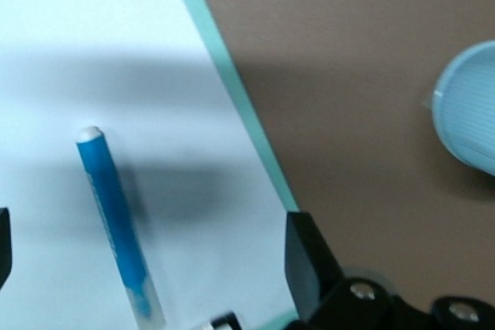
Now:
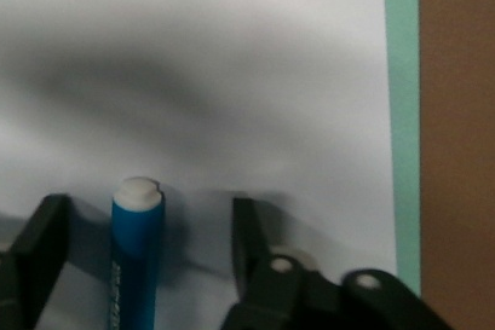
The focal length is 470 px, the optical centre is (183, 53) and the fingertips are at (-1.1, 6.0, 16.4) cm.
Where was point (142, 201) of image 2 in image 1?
[89, 136]
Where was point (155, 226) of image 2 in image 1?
[101, 147]
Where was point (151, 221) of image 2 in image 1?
[97, 145]
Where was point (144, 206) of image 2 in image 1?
[90, 138]
